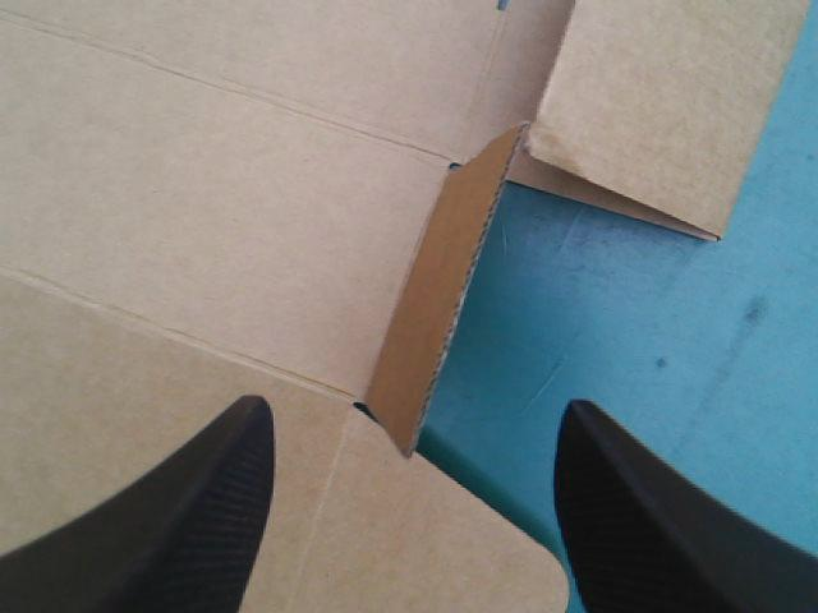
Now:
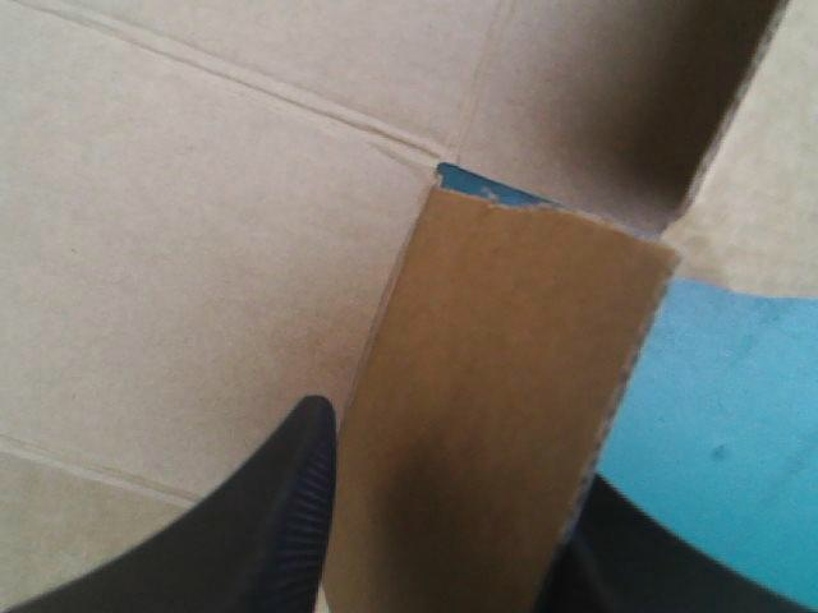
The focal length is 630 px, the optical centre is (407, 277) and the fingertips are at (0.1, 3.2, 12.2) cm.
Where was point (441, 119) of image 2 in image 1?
[451, 137]
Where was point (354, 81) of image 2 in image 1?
[400, 118]
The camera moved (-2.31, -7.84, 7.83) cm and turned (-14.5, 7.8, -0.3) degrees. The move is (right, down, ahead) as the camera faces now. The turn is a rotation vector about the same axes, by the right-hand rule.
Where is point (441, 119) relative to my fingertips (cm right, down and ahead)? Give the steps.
In image 1: (451, 137)
Lens distortion: small
Without the rotation = (451, 137) rotated by (14.5, -7.8, 0.3) degrees = (366, -45)
Disparity in y = -45 - 119 = -164 px
Pixels from centre = -45 - 277 = -322 px
Depth = (focal length * move down - pixels from centre * move ahead) / disparity = (630 * (-7.84) - (-322) * 7.83) / (-164) = (-4939.2 - (-2521.26)) / (-164) = -2417.94 / (-164) = 14.7 cm
Right of the camera = (x - centre x) * depth / focal length = (441 - 407) * 14.7 / 630 = 0.8 cm
Down from the camera = (y - centre y) * depth / focal length = (119 - 277) * 14.7 / 630 = -3.7 cm
Offset = (right, down, depth) - fingertips = (0.8, -3.7, 14.7) - (0.1, 3.2, 12.2) = (0.7, -6.9, 2.5) cm
Between the fingers? no
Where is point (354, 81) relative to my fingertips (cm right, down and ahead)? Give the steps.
In image 1: (400, 118)
Lens distortion: small
Without the rotation = (400, 118) rotated by (14.5, -7.8, 0.3) degrees = (309, -71)
Disparity in y = -71 - 81 = -152 px
Pixels from centre = -71 - 277 = -348 px
Depth = (focal length * move down - pixels from centre * move ahead) / disparity = (630 * (-7.84) - (-348) * 7.83) / (-152) = (-4939.2 - (-2724.84)) / (-152) = -2214.36 / (-152) = 14.6 cm
Right of the camera = (x - centre x) * depth / focal length = (354 - 407) * 14.6 / 630 = -1.2 cm
Down from the camera = (y - centre y) * depth / focal length = (81 - 277) * 14.6 / 630 = -4.5 cm
Offset = (right, down, depth) - fingertips = (-1.2, -4.5, 14.6) - (0.1, 3.2, 12.2) = (-1.3, -7.7, 2.4) cm
Between the fingers? no
